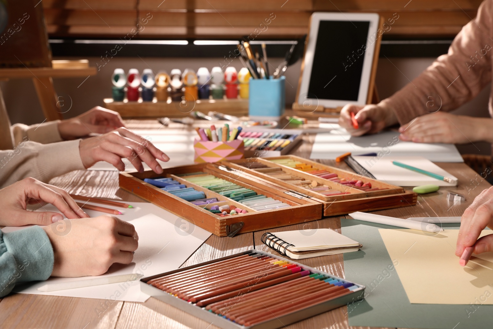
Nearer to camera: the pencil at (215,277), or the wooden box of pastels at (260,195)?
pencil
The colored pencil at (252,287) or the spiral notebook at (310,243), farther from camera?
spiral notebook
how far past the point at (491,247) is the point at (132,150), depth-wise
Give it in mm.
252
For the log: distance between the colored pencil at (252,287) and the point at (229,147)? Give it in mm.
529
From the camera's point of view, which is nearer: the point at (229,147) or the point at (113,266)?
point at (113,266)
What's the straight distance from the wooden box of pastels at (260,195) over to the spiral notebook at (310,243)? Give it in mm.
226
